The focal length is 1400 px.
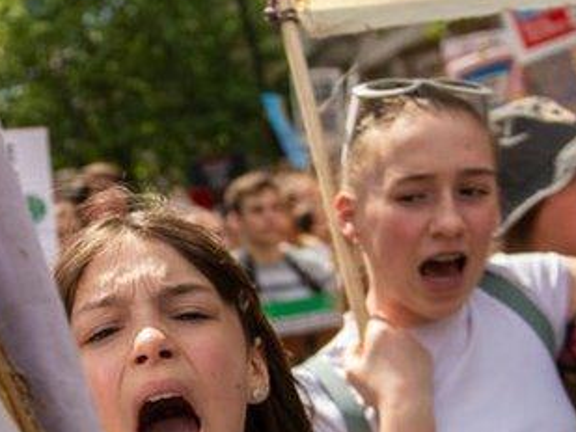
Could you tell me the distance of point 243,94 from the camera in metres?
35.1

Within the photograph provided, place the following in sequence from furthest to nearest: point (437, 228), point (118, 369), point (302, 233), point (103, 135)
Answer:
point (103, 135)
point (302, 233)
point (437, 228)
point (118, 369)

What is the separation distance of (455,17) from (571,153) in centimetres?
84

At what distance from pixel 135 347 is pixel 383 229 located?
30.1 inches

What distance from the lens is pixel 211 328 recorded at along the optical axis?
1.84 metres

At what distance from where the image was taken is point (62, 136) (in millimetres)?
35441

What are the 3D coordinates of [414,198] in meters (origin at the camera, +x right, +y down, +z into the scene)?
(0.21, -0.03, 2.41)

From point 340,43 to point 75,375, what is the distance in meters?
36.0

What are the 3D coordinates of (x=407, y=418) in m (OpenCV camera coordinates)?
(0.18, 0.32, 2.27)

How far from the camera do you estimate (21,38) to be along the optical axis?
34960mm

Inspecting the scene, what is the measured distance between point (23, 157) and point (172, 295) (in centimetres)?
418

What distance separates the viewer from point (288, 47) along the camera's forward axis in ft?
8.24

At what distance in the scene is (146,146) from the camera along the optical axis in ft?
116

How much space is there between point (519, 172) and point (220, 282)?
1.67 m

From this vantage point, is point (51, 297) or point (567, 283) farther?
point (567, 283)

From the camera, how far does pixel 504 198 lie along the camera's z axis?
3490mm

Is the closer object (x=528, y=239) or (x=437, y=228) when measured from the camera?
(x=437, y=228)

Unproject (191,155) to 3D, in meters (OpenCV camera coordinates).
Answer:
(-2.44, -1.53, 35.41)

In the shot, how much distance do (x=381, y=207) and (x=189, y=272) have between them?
637mm

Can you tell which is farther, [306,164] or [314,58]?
[314,58]

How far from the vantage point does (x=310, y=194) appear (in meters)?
8.39

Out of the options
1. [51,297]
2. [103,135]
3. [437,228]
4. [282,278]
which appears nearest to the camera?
[51,297]

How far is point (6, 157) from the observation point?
1.17 m
